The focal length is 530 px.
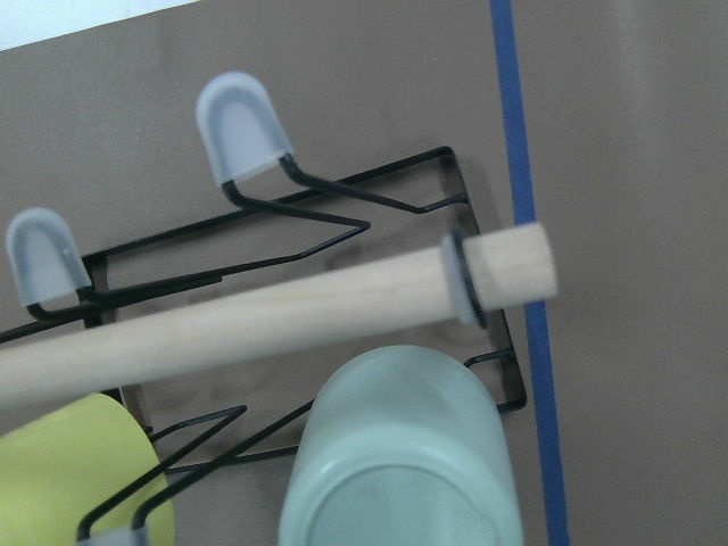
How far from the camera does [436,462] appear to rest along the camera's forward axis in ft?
0.39

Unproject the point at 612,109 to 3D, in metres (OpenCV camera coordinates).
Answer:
(0.121, -0.081, 0.257)

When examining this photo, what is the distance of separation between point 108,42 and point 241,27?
89 mm

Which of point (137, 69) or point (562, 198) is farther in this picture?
point (137, 69)

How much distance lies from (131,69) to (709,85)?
314 millimetres

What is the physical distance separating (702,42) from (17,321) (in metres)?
0.41

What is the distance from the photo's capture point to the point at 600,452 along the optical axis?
0.26 m

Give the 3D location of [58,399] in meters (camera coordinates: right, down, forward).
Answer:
(-0.068, 0.028, 0.117)

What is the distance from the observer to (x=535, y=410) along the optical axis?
0.27 m

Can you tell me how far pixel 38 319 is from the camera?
145 mm

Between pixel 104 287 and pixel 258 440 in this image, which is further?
pixel 104 287

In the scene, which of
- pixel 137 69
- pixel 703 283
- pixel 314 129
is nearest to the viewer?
pixel 703 283

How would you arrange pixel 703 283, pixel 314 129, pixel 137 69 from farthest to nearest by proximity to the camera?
pixel 137 69 > pixel 314 129 > pixel 703 283

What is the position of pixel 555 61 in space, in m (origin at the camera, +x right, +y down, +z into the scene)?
(0.096, -0.106, 0.263)

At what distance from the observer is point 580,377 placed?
259mm

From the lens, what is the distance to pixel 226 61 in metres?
0.30

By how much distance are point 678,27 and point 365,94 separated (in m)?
0.15

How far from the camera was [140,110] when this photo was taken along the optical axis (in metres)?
0.32

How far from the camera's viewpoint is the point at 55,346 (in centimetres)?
11.5

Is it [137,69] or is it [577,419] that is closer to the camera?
[577,419]

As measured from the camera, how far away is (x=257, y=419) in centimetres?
29.7

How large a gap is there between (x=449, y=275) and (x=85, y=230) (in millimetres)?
301

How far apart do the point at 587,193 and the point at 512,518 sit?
0.18 metres
